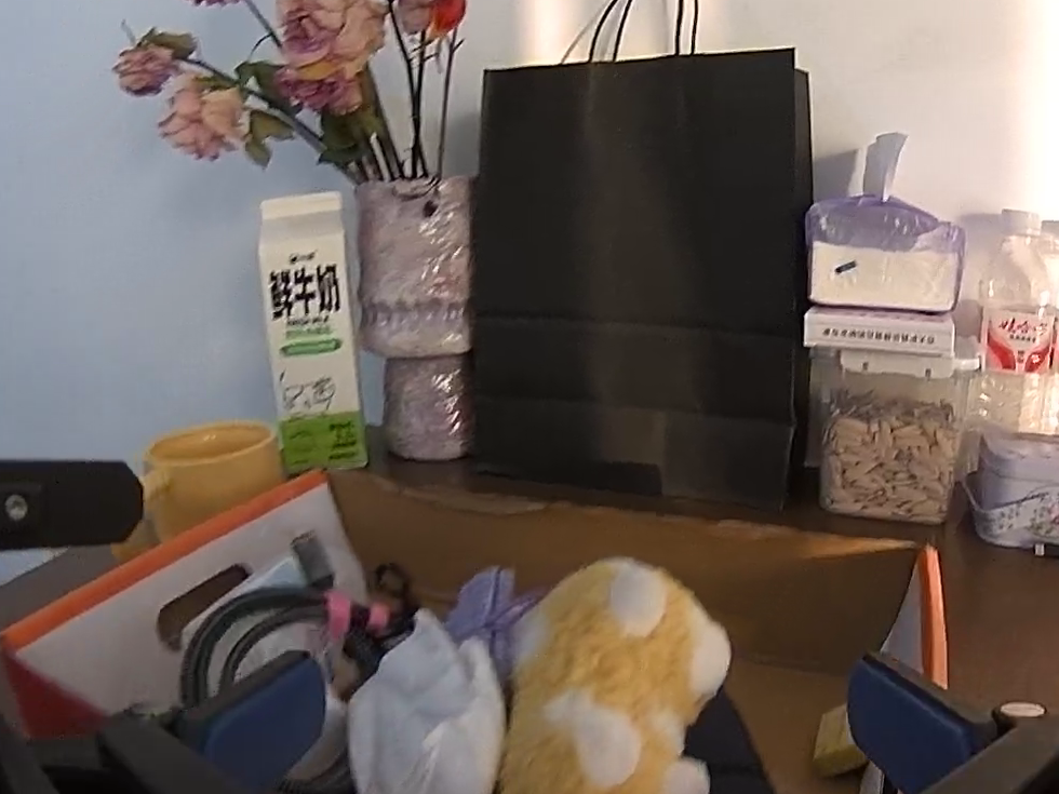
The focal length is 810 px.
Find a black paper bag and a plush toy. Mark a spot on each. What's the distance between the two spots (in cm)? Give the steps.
Black paper bag: pixel (643, 194), depth ≈ 56.3 cm
Plush toy: pixel (619, 658), depth ≈ 23.4 cm
Difference across the image ≈ 25.8 cm
Depth difference = 56.3 - 23.4 = 32.9 cm
Straight-line distance = √(difference across the image² + depth difference²) = √(25.8² + 32.9²) = 41.8 cm
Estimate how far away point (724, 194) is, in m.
0.534
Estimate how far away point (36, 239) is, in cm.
100.8
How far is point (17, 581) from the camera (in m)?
0.456
